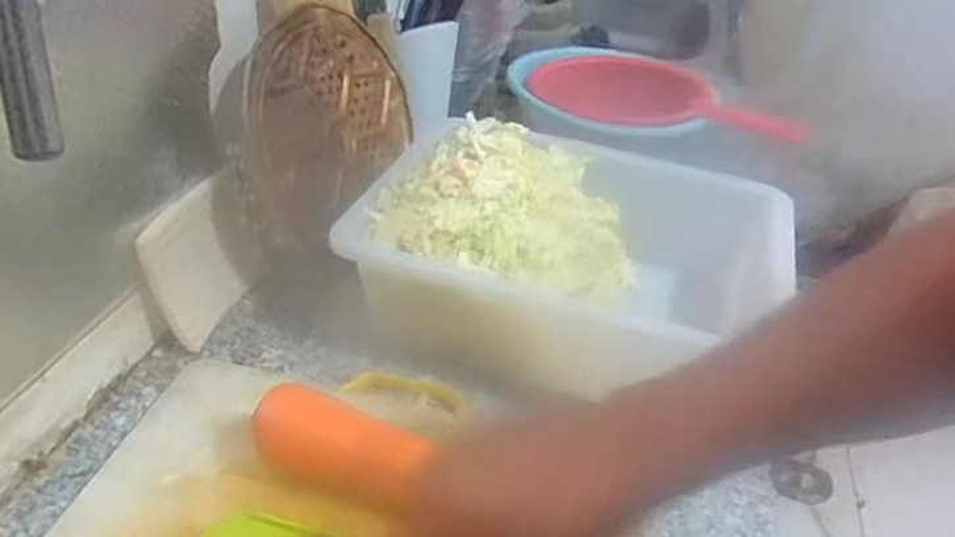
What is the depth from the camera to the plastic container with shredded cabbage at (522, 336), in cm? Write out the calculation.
Opposite edges: (347, 210), (775, 309)
True size across the line of sight: about 39.5 cm
Size in the image = sqrt((775 - 347)^2 + (309 - 210)^2) = 439 px
Focal length: about 740 px
Distance from the camera = focal length * true size / size in the image = 740 * 39.5 / 439 = 66.6 cm
